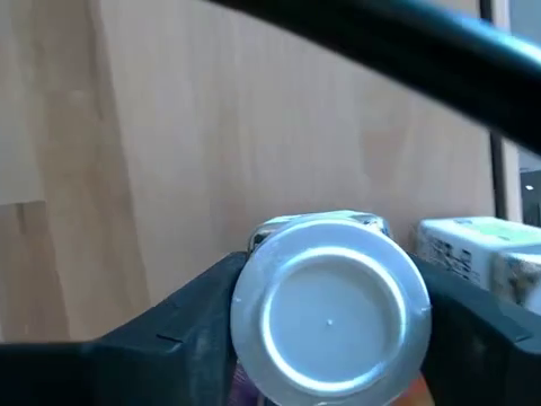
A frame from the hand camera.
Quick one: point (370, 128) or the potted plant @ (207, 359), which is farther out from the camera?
no potted plant in this image
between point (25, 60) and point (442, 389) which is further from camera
point (25, 60)
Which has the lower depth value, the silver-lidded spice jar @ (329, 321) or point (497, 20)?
the silver-lidded spice jar @ (329, 321)
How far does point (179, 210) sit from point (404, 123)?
roughly 0.128 metres
